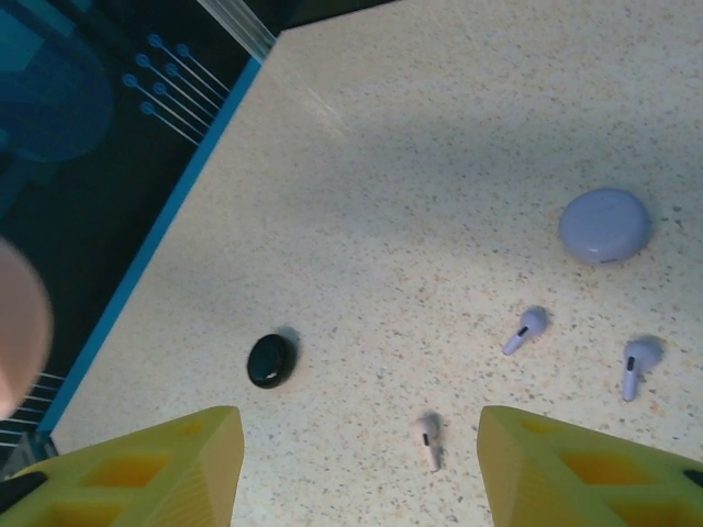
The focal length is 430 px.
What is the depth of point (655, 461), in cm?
6.5
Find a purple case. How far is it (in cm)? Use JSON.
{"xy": [603, 226], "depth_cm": 25.7}
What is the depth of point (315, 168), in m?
0.49
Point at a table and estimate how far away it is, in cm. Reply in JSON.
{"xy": [439, 132], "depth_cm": 39.8}
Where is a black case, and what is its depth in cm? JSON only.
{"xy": [270, 361], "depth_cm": 37.5}
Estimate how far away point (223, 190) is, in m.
0.59
